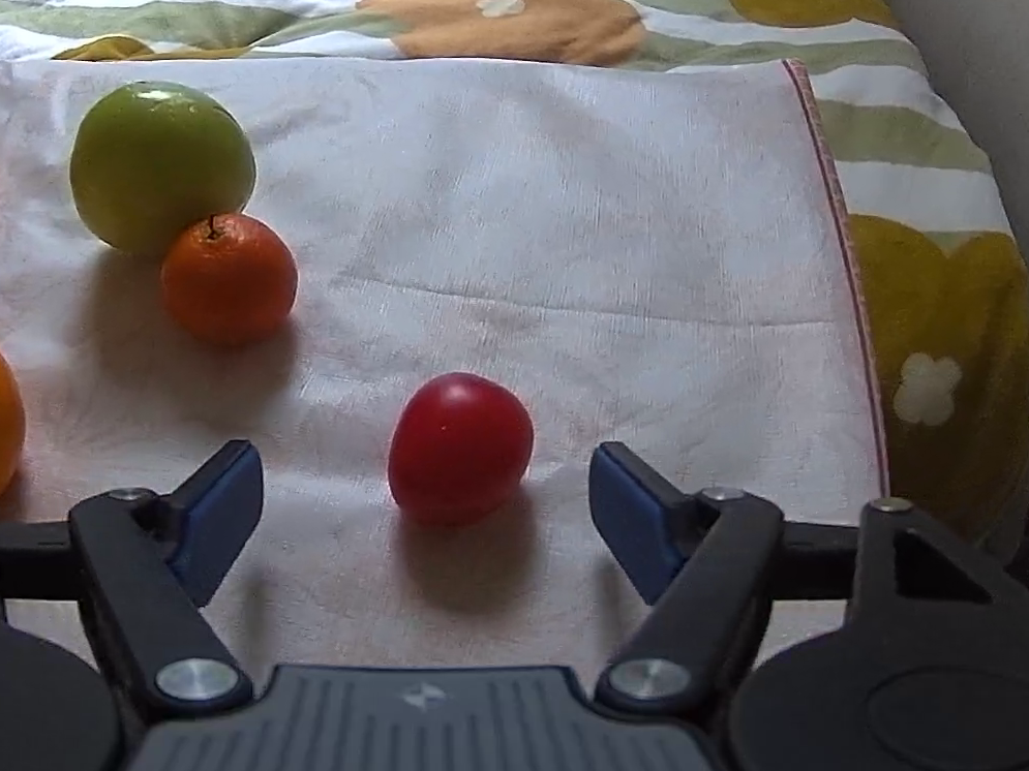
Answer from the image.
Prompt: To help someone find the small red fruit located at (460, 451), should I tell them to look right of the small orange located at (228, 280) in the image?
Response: yes

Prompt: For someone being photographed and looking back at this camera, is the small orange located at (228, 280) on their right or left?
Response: right

